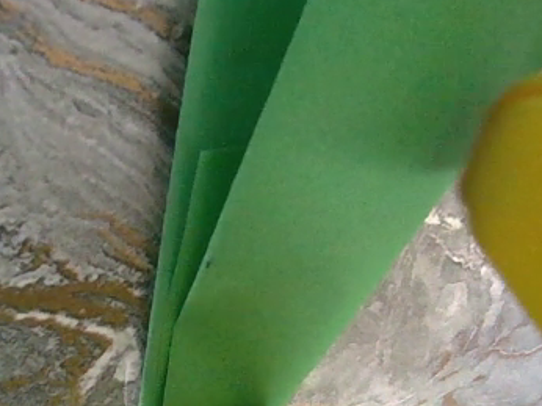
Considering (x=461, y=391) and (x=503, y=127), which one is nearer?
(x=503, y=127)

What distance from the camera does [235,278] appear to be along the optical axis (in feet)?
0.25

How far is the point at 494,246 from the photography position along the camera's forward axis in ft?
0.22

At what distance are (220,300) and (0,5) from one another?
0.04m

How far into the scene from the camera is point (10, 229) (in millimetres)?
60

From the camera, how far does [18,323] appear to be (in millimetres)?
64

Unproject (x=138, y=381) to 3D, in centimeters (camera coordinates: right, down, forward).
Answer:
(-1.7, 2.3, 7.7)

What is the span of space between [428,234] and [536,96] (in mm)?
41

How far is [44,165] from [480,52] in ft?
0.16

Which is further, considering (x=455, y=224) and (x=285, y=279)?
(x=455, y=224)

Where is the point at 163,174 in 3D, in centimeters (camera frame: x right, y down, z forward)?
(-1.2, -0.3, 6.8)

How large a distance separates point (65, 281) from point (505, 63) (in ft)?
0.18

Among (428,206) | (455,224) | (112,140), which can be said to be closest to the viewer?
(112,140)

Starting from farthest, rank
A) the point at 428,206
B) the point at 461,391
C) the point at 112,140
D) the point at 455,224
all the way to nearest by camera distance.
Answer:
1. the point at 461,391
2. the point at 455,224
3. the point at 428,206
4. the point at 112,140

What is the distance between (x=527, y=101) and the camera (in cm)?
6.2

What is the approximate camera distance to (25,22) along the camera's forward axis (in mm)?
53

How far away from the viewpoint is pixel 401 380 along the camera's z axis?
0.11 meters

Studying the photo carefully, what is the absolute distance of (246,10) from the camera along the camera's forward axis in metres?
0.06

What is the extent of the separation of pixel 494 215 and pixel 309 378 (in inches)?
1.77

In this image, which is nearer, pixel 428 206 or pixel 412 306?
pixel 428 206

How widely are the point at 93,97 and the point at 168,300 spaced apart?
0.03m

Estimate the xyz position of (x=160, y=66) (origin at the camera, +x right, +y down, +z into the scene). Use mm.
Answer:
(-11, -14, 63)

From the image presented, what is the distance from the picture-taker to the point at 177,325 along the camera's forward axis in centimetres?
7.4
